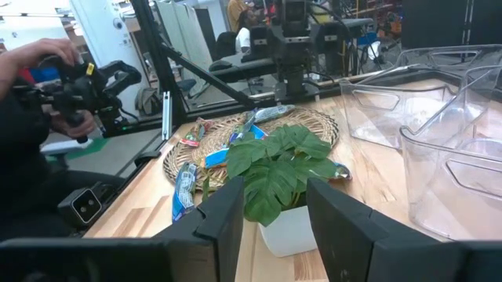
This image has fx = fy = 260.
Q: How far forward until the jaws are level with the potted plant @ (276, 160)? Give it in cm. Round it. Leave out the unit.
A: 10
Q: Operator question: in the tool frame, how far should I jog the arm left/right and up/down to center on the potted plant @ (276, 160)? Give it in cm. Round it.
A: 1 right, 3 down
